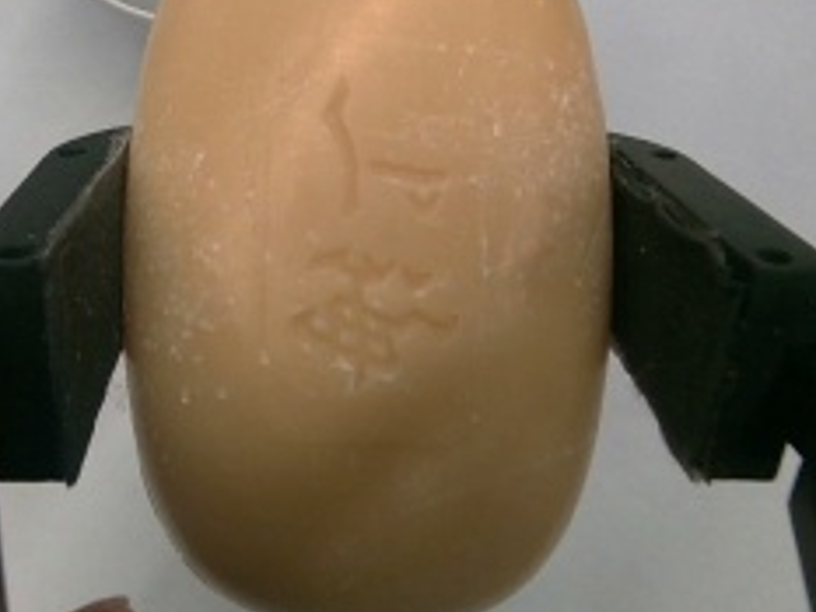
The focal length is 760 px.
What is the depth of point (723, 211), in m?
0.082
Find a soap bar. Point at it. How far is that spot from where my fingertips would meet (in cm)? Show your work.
Where the fingertips would meet: pixel (345, 170), depth: about 10.8 cm
Soap bar: pixel (369, 204), depth: about 7.9 cm
Forward = object depth - fingertip depth = 7.9 - 10.8 = -2.9 cm
Right of the fingertips: about 0.1 cm
Down from the fingertips: about 0.5 cm
Distance = sqrt(forward^2 + right^2 + down^2) = sqrt((-2.9)^2 + 0.1^2 + 0.5^2) = 2.9 cm
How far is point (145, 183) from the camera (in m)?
0.089
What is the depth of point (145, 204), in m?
0.089
